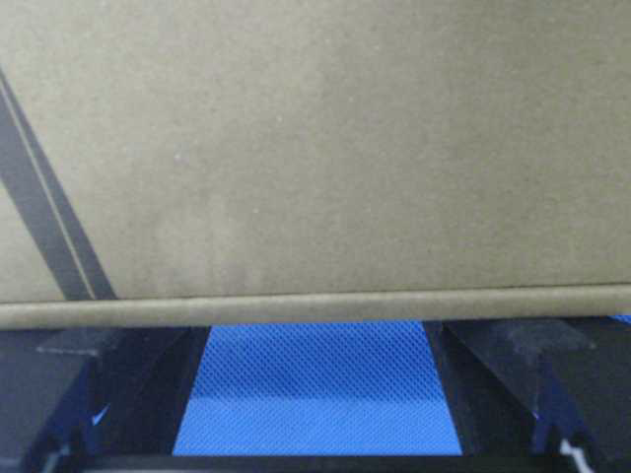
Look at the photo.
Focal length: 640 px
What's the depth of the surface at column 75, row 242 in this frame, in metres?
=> 0.094 metres
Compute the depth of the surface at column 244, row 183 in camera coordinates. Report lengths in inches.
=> 3.5 inches
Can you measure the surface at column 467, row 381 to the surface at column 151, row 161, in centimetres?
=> 7.5 centimetres
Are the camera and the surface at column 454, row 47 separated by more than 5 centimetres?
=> yes
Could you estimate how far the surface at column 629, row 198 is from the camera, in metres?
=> 0.091 metres
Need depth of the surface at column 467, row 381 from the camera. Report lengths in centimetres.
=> 12.5 centimetres
